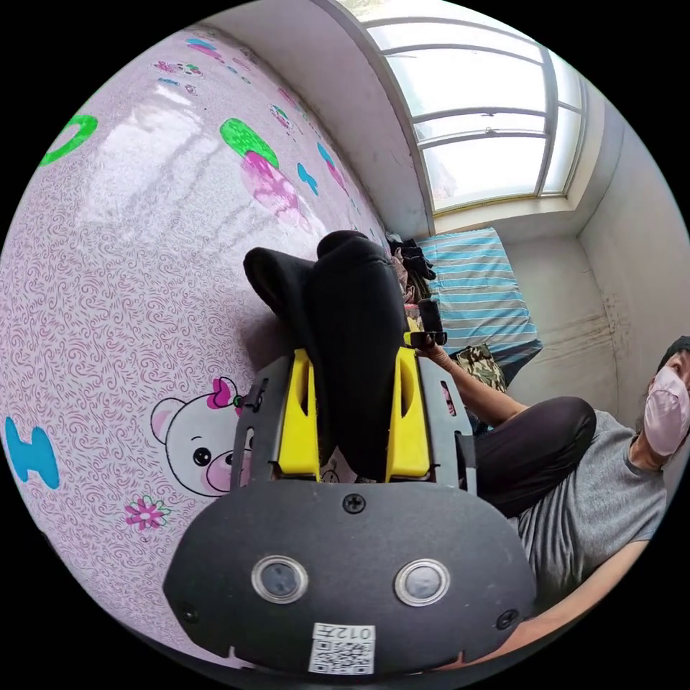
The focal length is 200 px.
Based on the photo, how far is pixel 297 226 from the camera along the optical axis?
1.081ft

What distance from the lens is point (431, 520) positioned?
40 mm

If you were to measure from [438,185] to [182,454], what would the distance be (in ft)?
8.343

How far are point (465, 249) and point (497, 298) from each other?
0.619 metres

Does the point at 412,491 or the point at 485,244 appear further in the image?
the point at 485,244

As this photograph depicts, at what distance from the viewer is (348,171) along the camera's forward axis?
3.233 feet

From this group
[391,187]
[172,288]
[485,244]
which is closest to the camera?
[172,288]

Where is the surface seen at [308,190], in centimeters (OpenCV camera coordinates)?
(-9.5, -40.3, 41.0)

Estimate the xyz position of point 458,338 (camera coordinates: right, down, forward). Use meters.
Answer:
(1.004, -0.107, 1.639)

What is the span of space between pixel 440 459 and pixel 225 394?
168 mm

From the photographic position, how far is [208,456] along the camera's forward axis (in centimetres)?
12.4

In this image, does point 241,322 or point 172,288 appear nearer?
point 172,288

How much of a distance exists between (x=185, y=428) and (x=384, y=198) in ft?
6.546

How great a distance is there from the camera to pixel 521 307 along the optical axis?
4.731 feet

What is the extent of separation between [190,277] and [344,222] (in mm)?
616

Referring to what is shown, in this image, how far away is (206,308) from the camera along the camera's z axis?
6.07 inches

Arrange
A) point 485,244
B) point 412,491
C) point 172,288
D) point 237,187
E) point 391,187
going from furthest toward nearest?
point 485,244
point 391,187
point 237,187
point 172,288
point 412,491

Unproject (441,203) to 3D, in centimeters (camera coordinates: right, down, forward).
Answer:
(110.4, -170.3, 181.9)

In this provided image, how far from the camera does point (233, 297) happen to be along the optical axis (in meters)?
0.185

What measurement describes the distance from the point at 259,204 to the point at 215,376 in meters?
0.255

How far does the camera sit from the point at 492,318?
1.537m

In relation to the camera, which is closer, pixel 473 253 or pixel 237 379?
pixel 237 379

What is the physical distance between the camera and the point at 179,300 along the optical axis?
130 mm
